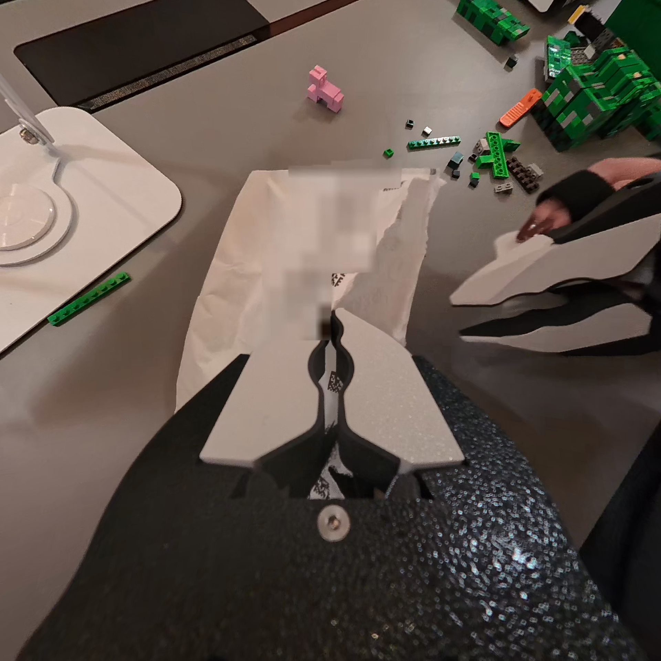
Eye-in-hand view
Is the spot at pixel (401, 0) nearer to the point the photo was taken from than the spot at pixel (354, 608)?
Options: Yes | No
Answer:
No
How far is the spot at pixel (595, 111) from where the picture was taken?
Options: 3.9cm | 7.6cm | 29.6cm | 15.0cm
Answer:
29.6cm
Is the spot at pixel (4, 45) nearer the camera than the spot at pixel (369, 283), or is it the reverse?
Options: the spot at pixel (4, 45) | the spot at pixel (369, 283)
Answer:
the spot at pixel (369, 283)
I'm checking: the spot at pixel (451, 160) further than 40cm from the camera?
Options: Yes | No
Answer:
No
From the camera, how far is the spot at pixel (58, 466)?
Options: 13.2cm | 19.4cm | 28.5cm | 9.0cm
Answer:
19.4cm
